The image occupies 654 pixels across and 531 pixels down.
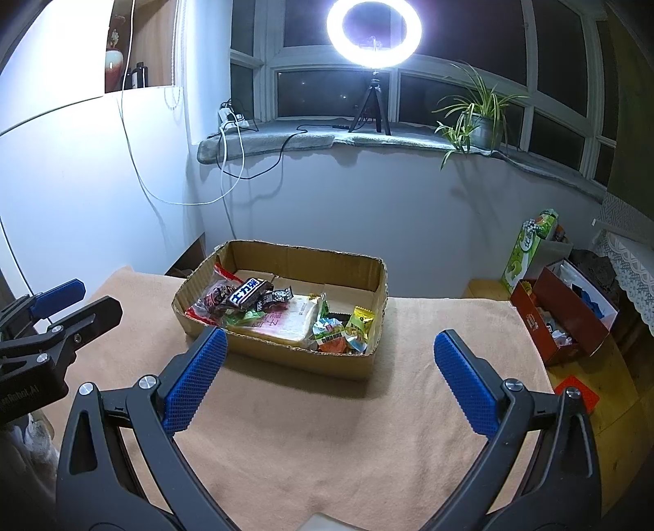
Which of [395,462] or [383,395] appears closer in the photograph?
[395,462]

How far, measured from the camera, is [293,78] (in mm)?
1164

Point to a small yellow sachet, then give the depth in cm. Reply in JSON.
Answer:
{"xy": [362, 322], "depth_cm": 31.6}

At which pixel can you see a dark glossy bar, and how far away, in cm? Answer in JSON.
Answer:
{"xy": [248, 293], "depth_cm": 29.6}

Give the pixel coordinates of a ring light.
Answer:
[374, 32]

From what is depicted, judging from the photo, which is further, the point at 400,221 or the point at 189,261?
the point at 189,261

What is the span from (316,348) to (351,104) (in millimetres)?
1369

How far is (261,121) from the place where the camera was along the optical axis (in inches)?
49.47

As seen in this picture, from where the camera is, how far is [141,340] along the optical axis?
0.944 ft

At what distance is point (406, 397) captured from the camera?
246mm

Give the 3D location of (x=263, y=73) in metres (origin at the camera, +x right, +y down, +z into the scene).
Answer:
(-0.367, -1.030, 1.093)

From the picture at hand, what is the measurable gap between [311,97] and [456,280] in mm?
1212

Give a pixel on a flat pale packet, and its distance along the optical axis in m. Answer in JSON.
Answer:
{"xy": [285, 322], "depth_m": 0.284}

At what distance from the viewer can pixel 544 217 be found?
59.9 cm

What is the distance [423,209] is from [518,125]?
120.7cm

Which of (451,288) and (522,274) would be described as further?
(451,288)

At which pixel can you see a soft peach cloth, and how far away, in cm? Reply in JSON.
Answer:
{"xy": [327, 440], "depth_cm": 20.6}

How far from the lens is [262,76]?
110.5 centimetres

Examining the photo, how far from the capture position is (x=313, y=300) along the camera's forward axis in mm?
315

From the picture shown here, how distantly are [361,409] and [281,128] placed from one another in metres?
0.854

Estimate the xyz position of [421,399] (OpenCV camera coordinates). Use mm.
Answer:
(107, 163, 243)

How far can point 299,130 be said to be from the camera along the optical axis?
2.401 ft
